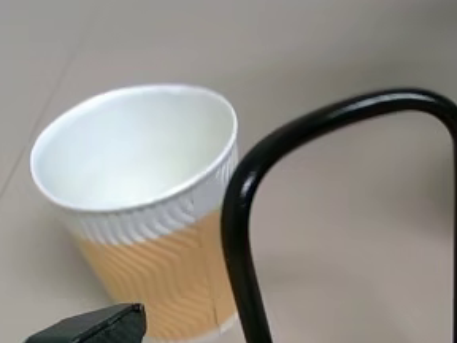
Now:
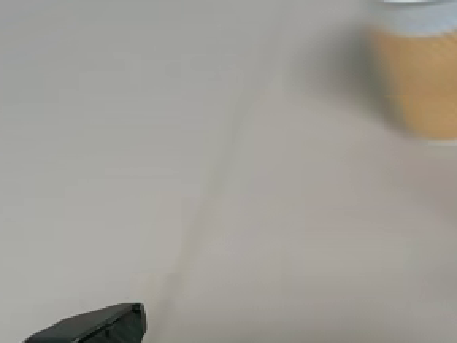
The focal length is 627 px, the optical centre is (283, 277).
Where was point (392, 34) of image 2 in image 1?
[91, 237]
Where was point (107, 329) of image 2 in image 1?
on the gripper
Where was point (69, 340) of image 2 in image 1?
on the gripper
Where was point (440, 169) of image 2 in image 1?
out of view
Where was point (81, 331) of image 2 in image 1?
on the gripper
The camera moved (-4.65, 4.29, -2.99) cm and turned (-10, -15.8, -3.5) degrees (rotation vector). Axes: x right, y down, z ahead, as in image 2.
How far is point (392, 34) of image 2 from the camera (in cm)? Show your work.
Same point in image 1: (91, 237)
Lens distortion: small
Without the rotation = (91, 237) rotated by (10, 15.8, 3.5) degrees = (273, 122)
Shift in x = 273 - 392 = -119 px
Pixels from centre = 273 - 283 = -10 px
Depth = (focal length * move right - pixels from centre * move ahead) / shift = (627 * (-4.65) - (-10) * (-2.99)) / (-119) = (-2915.55 - 29.9) / (-119) = -2945.45 / (-119) = 24.8 cm
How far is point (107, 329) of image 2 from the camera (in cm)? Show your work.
Same point in image 1: it moves with the camera, so can't triangulate
Depth by eye ≈ 8.6 cm
